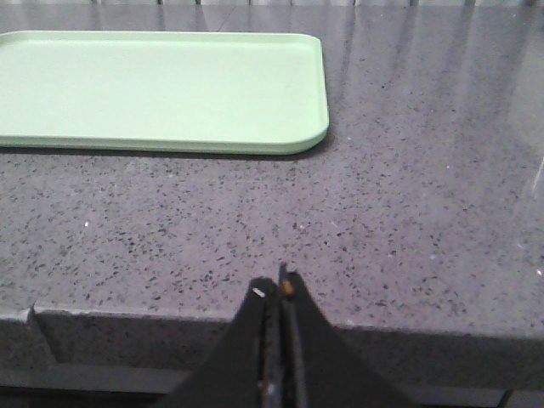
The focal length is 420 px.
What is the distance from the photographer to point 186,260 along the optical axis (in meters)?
0.202

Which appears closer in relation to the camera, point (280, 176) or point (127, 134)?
point (280, 176)

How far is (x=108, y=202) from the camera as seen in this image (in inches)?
9.51

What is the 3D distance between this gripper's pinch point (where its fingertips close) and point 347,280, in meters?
0.080

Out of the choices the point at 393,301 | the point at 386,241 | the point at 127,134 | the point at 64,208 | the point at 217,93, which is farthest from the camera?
the point at 217,93

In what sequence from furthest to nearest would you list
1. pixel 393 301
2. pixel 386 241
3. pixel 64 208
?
pixel 64 208
pixel 386 241
pixel 393 301

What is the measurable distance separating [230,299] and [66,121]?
0.732ft

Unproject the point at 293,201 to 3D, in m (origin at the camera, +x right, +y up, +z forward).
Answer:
(0.014, -0.004, 0.240)

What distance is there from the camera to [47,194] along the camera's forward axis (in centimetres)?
24.9

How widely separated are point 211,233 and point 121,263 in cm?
4.6

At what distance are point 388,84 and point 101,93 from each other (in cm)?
25.9

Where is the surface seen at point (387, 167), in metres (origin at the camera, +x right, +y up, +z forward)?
(0.076, 0.017, 0.270)

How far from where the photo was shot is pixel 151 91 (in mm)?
371

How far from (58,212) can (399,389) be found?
19.6 cm

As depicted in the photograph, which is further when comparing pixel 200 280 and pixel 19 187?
pixel 19 187

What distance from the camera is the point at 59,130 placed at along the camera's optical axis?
0.312m

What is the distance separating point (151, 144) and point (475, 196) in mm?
203

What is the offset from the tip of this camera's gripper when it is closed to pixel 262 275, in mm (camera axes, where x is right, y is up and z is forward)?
(-6, -6, 76)

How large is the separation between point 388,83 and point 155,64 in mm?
232

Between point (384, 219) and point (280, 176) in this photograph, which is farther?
point (280, 176)

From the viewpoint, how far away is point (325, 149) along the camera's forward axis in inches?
11.45

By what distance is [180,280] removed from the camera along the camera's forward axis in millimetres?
191

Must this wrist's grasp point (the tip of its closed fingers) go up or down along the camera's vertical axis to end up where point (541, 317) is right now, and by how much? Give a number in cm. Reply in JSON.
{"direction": "down", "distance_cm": 1.9}

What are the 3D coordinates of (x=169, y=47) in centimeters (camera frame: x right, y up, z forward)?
(-11.3, 16.7, 47.9)

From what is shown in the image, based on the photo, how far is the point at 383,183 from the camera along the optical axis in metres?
0.255

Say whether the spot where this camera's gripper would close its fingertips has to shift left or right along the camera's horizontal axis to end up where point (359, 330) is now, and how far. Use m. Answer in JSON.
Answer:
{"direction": "right", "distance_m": 0.033}

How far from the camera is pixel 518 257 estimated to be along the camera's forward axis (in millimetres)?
201
